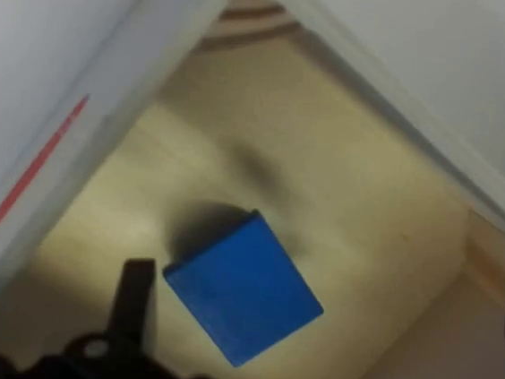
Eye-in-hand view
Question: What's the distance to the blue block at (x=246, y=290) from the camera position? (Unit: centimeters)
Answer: 17.8 centimeters

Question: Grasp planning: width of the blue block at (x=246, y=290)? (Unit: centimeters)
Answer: 3.0 centimeters

